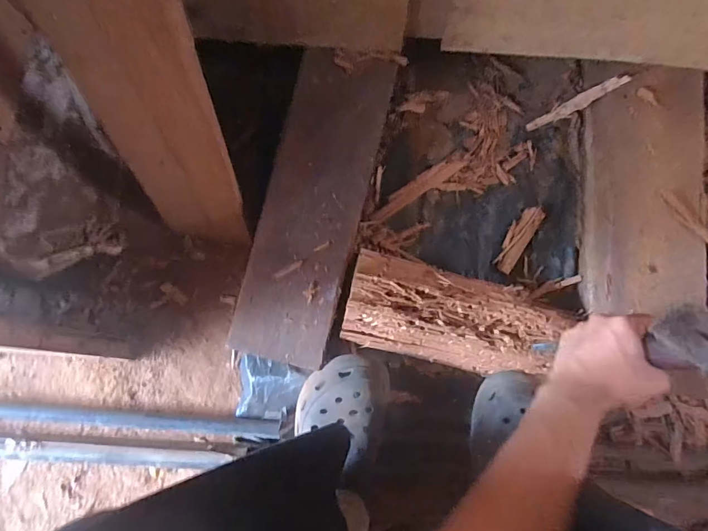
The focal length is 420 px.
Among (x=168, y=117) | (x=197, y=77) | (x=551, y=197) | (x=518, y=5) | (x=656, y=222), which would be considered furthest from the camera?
(x=551, y=197)

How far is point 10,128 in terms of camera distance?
1.615 ft

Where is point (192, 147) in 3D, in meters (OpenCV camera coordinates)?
(-0.164, -0.120, 0.427)

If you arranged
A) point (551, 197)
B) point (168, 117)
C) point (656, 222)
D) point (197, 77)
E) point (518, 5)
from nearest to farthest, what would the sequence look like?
point (197, 77)
point (168, 117)
point (518, 5)
point (656, 222)
point (551, 197)

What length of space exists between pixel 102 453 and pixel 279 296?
0.339m

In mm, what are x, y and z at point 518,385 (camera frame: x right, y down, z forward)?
(181, 132, 463)

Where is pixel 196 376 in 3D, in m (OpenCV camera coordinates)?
(-0.220, 0.154, 0.588)

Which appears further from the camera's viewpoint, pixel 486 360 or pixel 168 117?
pixel 486 360

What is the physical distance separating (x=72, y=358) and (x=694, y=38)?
88.2cm

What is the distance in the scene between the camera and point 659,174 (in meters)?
0.500

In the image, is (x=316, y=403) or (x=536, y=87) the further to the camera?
(x=536, y=87)

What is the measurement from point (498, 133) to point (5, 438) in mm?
792

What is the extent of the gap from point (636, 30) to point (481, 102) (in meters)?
0.183

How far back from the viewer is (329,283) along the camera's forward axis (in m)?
0.495

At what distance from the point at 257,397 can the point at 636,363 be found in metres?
0.430

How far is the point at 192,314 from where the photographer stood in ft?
1.982

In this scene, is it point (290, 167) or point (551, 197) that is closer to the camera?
point (290, 167)

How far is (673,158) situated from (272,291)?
0.503 metres

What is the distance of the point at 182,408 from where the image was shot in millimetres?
590

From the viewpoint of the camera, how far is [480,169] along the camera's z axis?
1.857 feet

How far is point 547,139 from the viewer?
0.566 metres

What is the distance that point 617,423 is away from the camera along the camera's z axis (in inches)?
21.00

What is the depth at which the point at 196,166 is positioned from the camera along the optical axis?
45.6 cm
